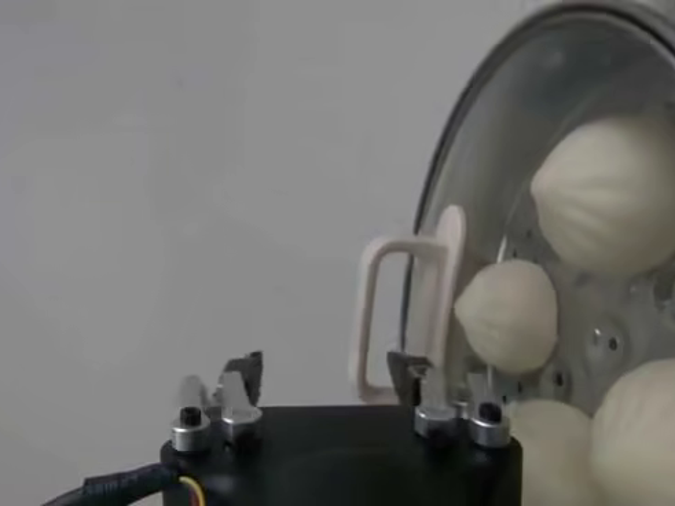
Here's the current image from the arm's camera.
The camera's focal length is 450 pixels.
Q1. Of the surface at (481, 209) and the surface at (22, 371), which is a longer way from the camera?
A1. The surface at (22, 371) is the farther one.

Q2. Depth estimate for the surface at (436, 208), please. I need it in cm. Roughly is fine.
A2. Roughly 33 cm from the viewpoint.

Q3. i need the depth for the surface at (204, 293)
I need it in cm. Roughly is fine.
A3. Approximately 54 cm.

